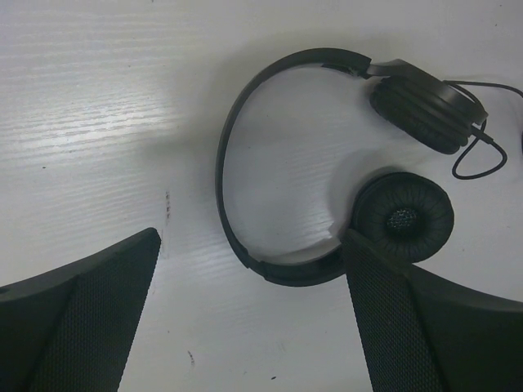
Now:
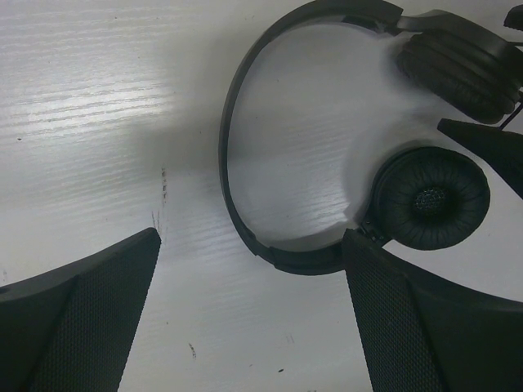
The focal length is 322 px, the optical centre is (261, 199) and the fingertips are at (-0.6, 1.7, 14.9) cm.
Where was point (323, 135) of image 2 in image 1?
[309, 162]
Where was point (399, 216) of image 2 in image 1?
[375, 234]
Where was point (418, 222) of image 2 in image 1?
[392, 239]
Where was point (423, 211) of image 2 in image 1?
[397, 230]
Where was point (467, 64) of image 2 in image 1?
[424, 106]
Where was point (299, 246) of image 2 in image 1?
[288, 260]
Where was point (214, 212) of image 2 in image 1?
[212, 230]
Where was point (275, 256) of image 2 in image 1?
[266, 270]
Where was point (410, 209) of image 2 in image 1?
[385, 227]
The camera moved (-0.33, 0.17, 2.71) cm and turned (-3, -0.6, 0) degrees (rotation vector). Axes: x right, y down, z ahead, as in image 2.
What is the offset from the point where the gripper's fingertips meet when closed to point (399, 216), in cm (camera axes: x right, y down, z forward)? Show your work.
In image 1: (375, 234)
Lens distortion: small
With the camera's turn undone = (375, 234) rotated by (3, 0.6, 0) degrees = (378, 217)
Parallax in x = 378 − 399 = -21 px
Pixels from centre = 378 − 261 = 117 px
Depth = (focal length × move right − pixels from centre × move ahead) ÷ parallax = (322 × (-0.33) − 117 × 2.71) ÷ (-21) = (-106.26 − 317.07) ÷ (-21) = -423.33 ÷ (-21) = 20.2 cm
Right of the camera = (x − centre x) × depth ÷ focal length = (399 − 261) × 20.2 ÷ 322 = 8.7 cm
Down from the camera = (y − centre y) × depth ÷ focal length = (216 − 199) × 20.2 ÷ 322 = 1.1 cm
From the fingertips = (right, down, depth) − fingertips = (8.7, 1.1, 20.2) − (-0.6, 1.7, 14.9) = (9.3, -0.6, 5.3) cm
Would the fingertips close on that exact spot? no
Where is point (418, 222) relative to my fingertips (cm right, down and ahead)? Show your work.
In image 1: (392, 239)
Lens distortion: small
With the camera's turn undone = (392, 239) rotated by (3, 0.6, 0) degrees = (395, 222)
Parallax in x = 395 − 418 = -23 px
Pixels from centre = 395 − 261 = 134 px
Depth = (focal length × move right − pixels from centre × move ahead) ÷ parallax = (322 × (-0.33) − 134 × 2.71) ÷ (-23) = (-106.26 − 363.14) ÷ (-23) = -469.4 ÷ (-23) = 20.4 cm
Right of the camera = (x − centre x) × depth ÷ focal length = (418 − 261) × 20.4 ÷ 322 = 9.9 cm
Down from the camera = (y − centre y) × depth ÷ focal length = (222 − 199) × 20.4 ÷ 322 = 1.5 cm
From the fingertips = (right, down, depth) − fingertips = (9.9, 1.5, 20.4) − (-0.6, 1.7, 14.9) = (10.5, -0.2, 5.5) cm
Would the fingertips close on that exact spot? no
